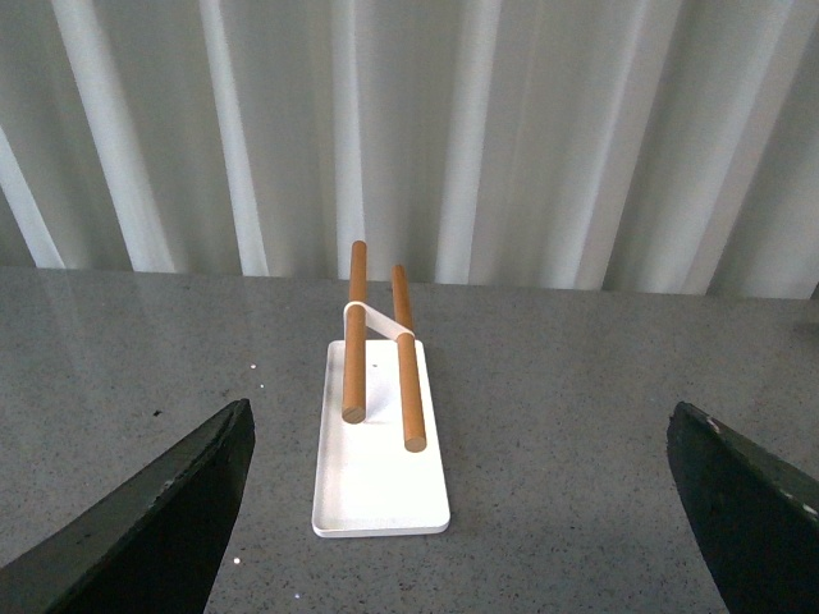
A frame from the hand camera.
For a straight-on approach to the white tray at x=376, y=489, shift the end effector three centimetres to the left and twenty-six centimetres down.
